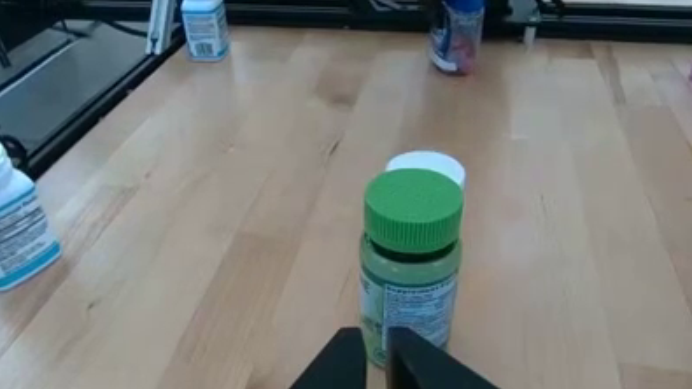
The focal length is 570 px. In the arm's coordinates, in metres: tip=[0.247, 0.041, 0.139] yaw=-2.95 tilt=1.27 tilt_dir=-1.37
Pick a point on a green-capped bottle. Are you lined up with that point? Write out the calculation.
Green-capped bottle: at (412, 277)
Spot straight below the gripper: below the picture
Gap right in the picture ≈ 0.023 m
Gap up in the picture ≈ 0.117 m
Picture right, in the arm's axes = (cos(yaw), sin(yaw)) = (cos(-2.95), sin(-2.95)) = (-0.982, -0.190)
Picture up, in the arm's axes = (-sin(yaw), cos(yaw)) = (0.190, -0.982)
Move = gap right × picture right + gap up × picture up = 0.023 × (-0.982, -0.190) + 0.117 × (0.190, -0.982) = (0.000, -0.119) m
New position = tip + move = (0.247, 0.041) + (0.000, -0.119) = (0.247, -0.078) m
Distance to move = √(0.000² + (-0.119)²) = 0.119 m
Lined up (within 0.02 m)? 0.119 ≥ 0.02, so no
